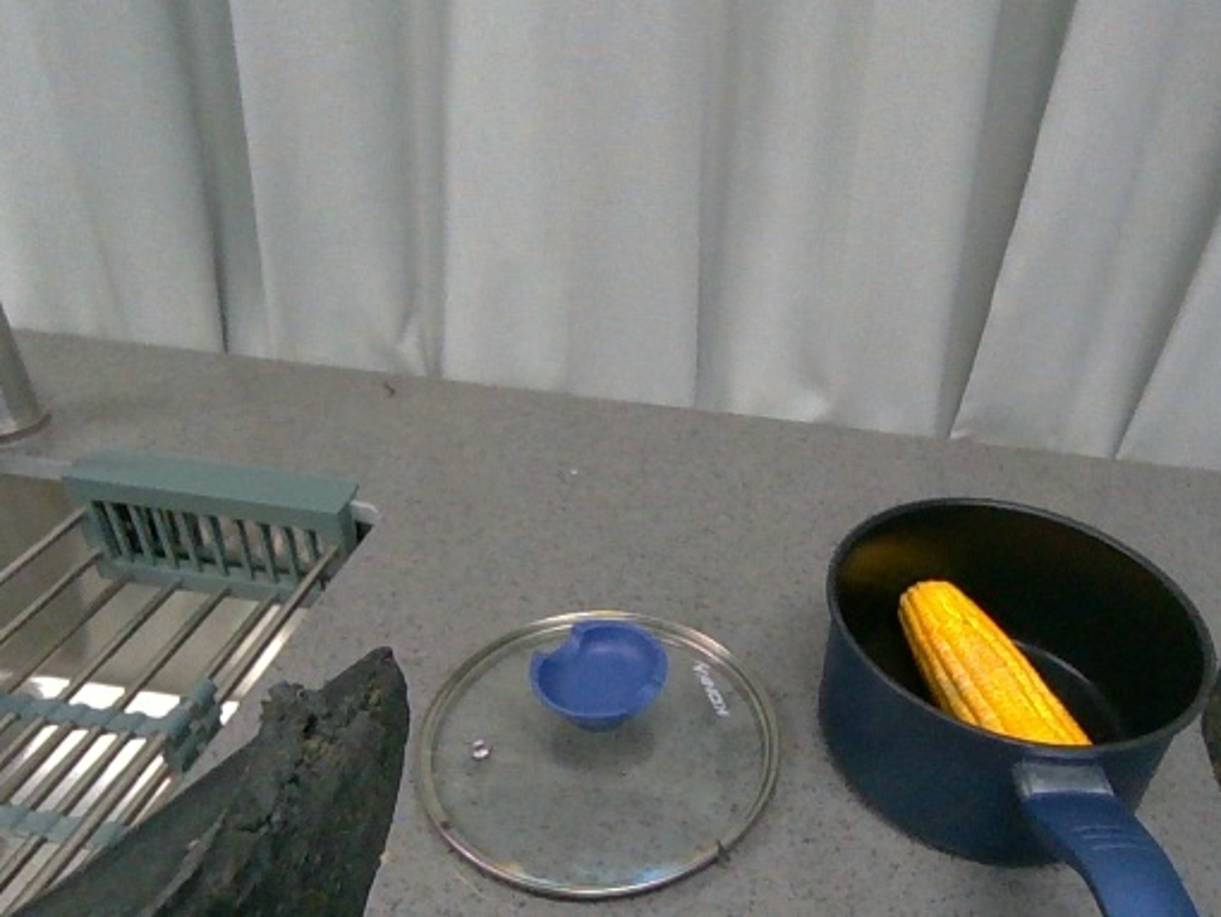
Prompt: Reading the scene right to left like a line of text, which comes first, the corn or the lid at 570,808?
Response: the corn

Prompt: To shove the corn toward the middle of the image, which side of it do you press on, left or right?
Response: right

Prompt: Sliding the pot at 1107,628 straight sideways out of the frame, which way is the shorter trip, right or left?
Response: right

